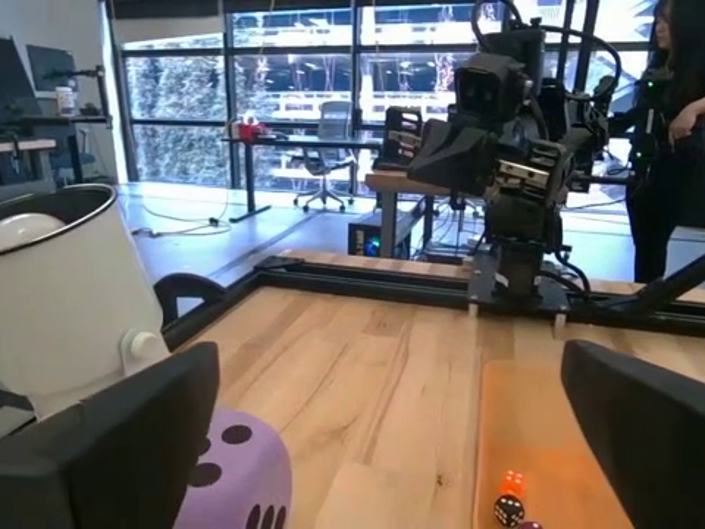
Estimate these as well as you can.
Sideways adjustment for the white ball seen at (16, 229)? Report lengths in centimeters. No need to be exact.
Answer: 22 centimetres to the left.
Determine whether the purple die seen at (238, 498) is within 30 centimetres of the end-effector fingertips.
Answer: Yes.
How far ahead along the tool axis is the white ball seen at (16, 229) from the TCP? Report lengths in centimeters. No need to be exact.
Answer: 18 centimetres.
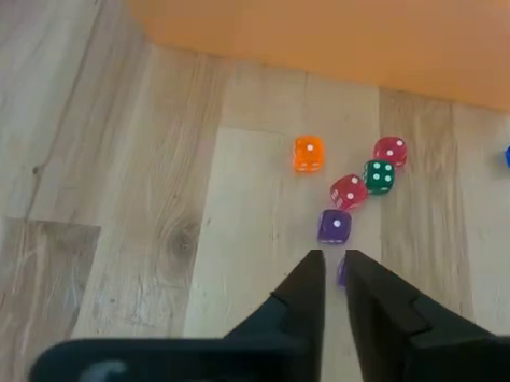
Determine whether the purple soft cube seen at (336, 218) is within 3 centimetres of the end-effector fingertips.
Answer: No.
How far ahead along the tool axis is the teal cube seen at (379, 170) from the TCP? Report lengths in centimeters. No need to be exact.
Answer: 7 centimetres.
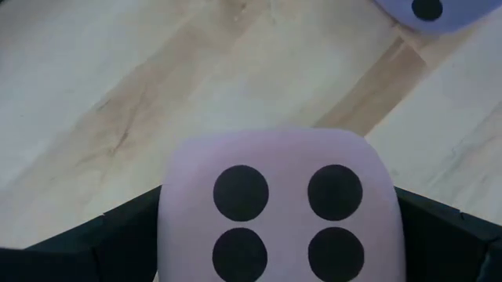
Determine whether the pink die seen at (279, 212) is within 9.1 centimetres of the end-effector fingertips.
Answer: Yes.
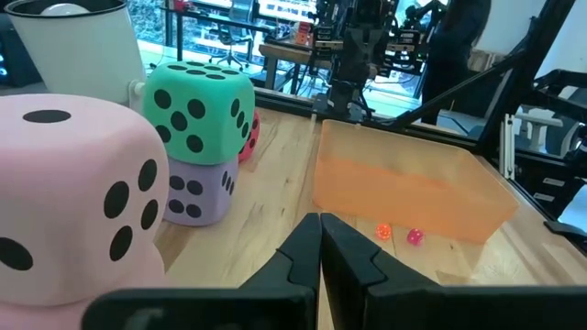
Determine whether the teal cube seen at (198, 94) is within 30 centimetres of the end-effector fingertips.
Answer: Yes.
